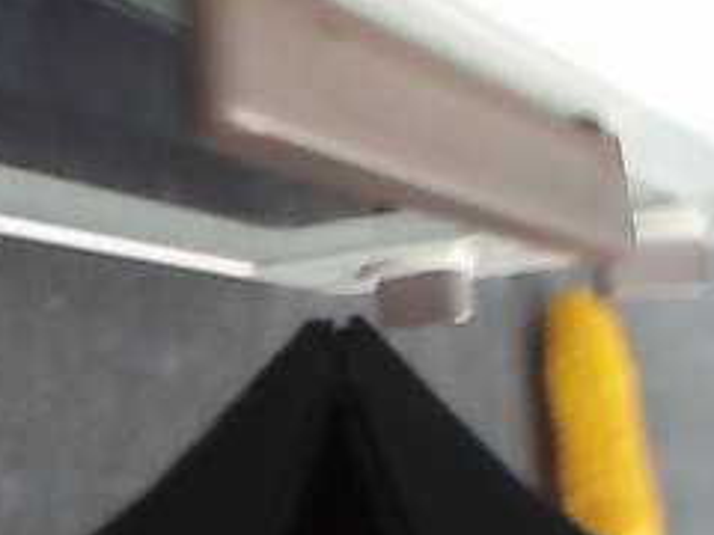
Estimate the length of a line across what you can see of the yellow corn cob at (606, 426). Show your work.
Actual size ≈ 4.1 cm
Edge pixels: (556, 437), (640, 420)
Apparent size = sqrt((640 - 556)^2 + (437 - 420)^2) = 86 px
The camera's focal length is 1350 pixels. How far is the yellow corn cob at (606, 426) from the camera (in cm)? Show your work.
Distance = focal length * actual size / apparent size = 1350 * 4.1 / 86 = 64.4 cm
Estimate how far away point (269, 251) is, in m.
0.406
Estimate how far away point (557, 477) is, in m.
0.640
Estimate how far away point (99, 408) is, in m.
0.406
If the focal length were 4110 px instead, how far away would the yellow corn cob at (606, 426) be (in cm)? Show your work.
Distance = focal length * actual size / apparent size = 4110 * 4.1 / 86 = 195.9 cm
